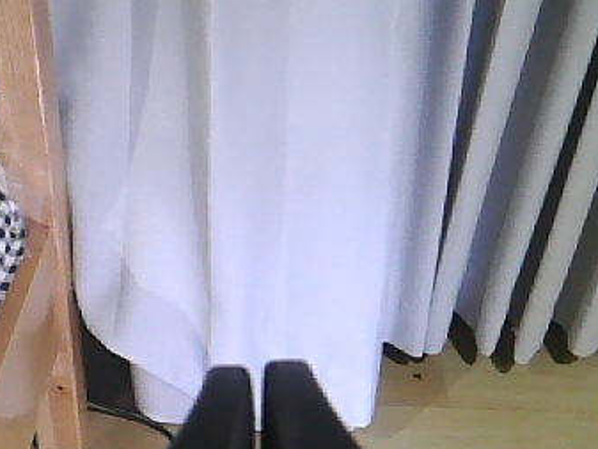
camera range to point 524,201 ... 126.9 centimeters
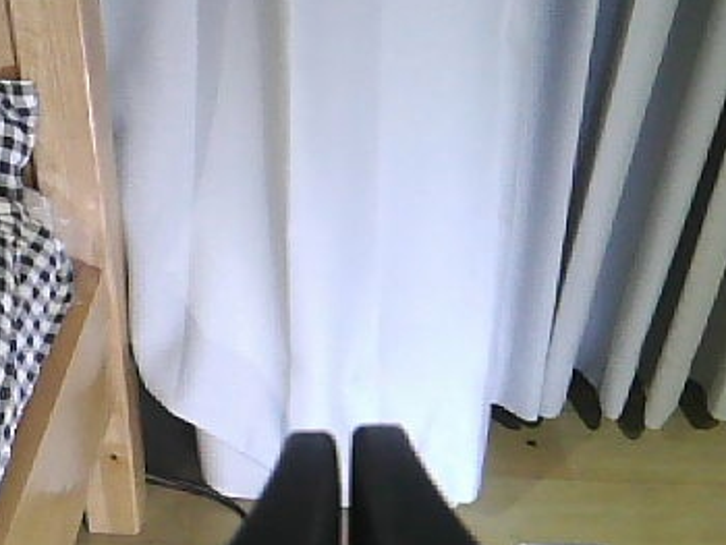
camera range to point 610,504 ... 135.9 centimeters
